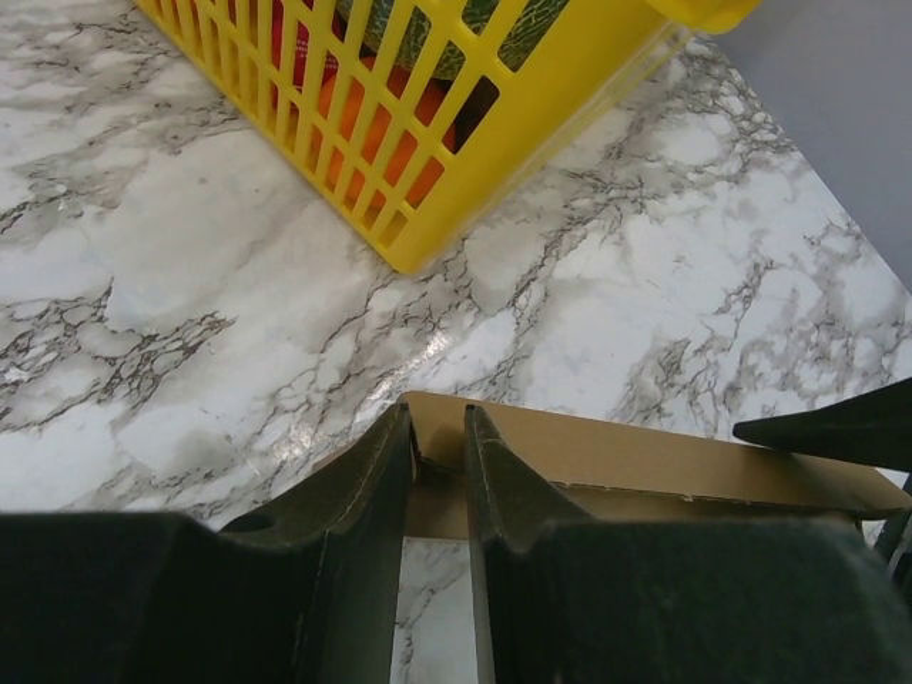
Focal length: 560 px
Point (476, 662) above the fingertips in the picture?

No.

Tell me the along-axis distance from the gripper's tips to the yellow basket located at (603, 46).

3.0 in.

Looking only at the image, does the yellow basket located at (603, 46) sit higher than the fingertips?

Yes.

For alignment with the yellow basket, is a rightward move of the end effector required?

Yes.

